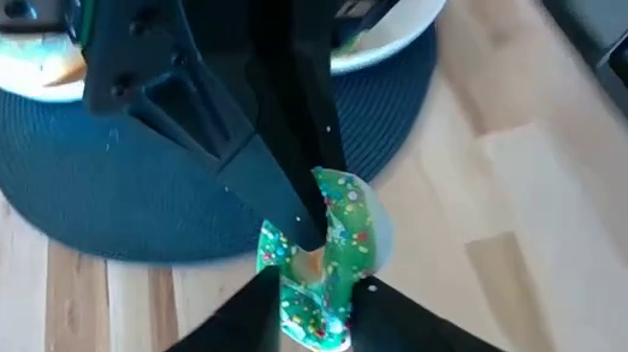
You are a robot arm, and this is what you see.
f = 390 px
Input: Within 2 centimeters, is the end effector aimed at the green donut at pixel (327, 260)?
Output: yep
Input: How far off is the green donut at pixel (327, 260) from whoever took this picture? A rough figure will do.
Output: roughly 11 centimeters
